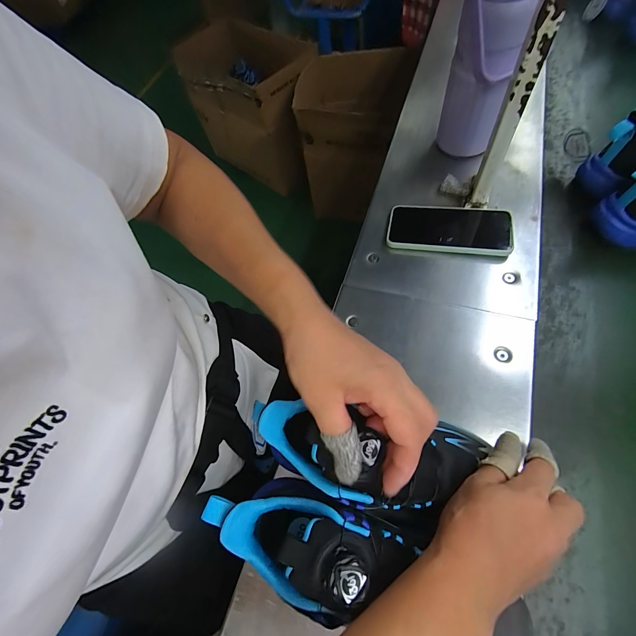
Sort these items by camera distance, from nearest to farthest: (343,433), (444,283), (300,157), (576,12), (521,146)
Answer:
(343,433), (444,283), (521,146), (576,12), (300,157)

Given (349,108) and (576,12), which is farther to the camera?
(349,108)

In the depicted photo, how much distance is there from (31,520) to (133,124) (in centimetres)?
23.4

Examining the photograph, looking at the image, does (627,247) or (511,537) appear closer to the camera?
(511,537)

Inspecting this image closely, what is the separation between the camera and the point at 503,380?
34.2cm

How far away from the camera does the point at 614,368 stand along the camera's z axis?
1.156ft

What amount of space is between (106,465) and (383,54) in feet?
4.666

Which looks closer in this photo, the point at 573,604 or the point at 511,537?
the point at 511,537

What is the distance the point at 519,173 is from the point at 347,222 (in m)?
0.940

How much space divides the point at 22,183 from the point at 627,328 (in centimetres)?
55.4

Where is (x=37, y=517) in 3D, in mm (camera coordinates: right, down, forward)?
(-124, 88, 137)

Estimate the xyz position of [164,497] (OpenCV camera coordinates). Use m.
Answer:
(-0.123, 0.144, 0.250)

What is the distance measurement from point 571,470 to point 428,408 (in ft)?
0.747

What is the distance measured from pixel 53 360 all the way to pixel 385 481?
0.202 m

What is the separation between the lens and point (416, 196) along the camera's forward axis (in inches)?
18.79

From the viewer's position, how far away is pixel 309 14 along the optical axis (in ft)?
4.064

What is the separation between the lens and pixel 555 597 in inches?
10.67

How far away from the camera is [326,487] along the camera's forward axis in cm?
23.1

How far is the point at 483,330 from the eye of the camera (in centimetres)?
37.3

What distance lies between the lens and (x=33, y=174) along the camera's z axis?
0.429ft

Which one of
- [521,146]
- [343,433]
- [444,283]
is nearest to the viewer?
[343,433]

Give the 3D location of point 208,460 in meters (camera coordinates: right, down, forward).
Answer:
(-0.107, 0.139, 0.304)

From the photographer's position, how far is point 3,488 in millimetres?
132
